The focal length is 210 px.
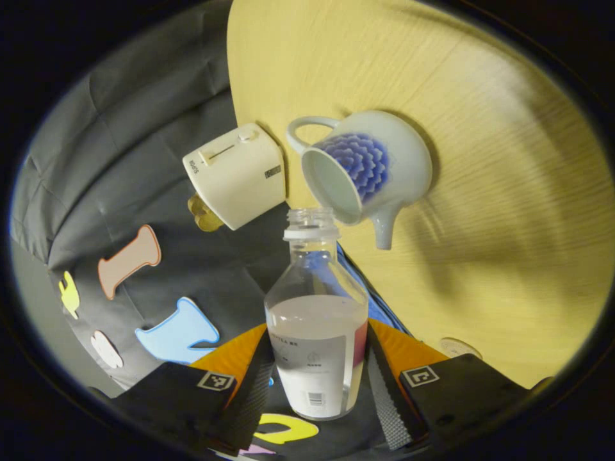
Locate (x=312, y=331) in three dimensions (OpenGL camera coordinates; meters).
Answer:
(0.002, -0.057, -0.091)

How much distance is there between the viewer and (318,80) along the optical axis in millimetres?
149

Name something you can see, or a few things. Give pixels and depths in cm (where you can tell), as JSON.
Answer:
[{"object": "bottle label", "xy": [311, 371], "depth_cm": 9.1}, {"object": "coaster", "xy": [457, 347]}]

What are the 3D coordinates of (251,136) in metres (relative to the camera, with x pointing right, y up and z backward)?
(-0.099, 0.188, -0.317)

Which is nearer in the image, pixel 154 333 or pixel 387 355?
pixel 387 355

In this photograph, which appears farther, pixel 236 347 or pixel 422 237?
pixel 422 237

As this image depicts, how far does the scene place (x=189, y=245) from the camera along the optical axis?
50.9cm

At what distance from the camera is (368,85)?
114 millimetres

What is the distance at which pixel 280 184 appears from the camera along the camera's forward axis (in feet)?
1.39

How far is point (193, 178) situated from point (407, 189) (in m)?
0.31

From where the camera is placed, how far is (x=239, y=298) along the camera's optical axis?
19.23 inches

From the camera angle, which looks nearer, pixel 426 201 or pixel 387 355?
pixel 387 355

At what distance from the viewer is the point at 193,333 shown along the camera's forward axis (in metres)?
0.43

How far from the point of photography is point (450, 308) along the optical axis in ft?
0.64

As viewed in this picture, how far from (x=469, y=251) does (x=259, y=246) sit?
0.48m

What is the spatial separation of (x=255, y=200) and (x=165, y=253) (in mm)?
350

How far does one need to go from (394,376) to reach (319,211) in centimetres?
10.3

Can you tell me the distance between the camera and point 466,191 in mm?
111
